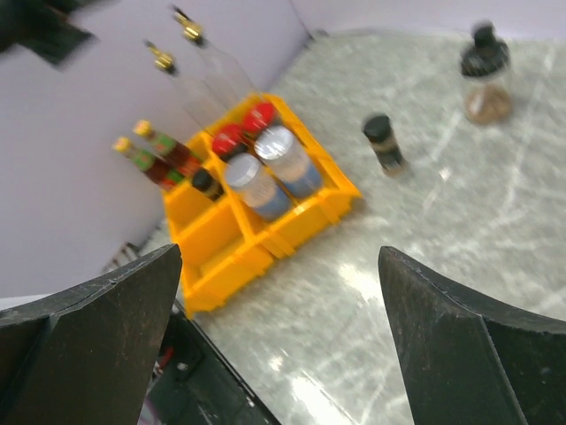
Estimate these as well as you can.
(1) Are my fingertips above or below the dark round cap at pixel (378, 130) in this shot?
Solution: Below
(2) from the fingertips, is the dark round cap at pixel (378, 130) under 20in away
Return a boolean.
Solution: True
